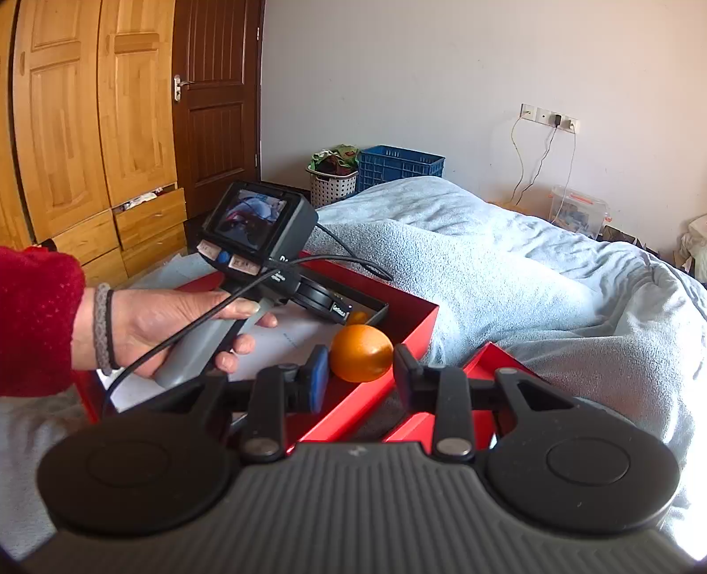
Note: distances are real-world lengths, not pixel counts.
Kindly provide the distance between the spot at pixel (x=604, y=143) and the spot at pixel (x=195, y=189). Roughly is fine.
~2.6 m

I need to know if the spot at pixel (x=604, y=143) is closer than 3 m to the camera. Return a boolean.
True

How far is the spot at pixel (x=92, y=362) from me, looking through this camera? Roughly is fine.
~0.2 m

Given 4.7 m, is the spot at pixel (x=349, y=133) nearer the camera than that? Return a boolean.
True

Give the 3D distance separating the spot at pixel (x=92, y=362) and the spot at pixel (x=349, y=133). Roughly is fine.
~2.2 m

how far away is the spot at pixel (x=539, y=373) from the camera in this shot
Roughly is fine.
~0.3 m

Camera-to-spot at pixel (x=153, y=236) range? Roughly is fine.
~1.4 m

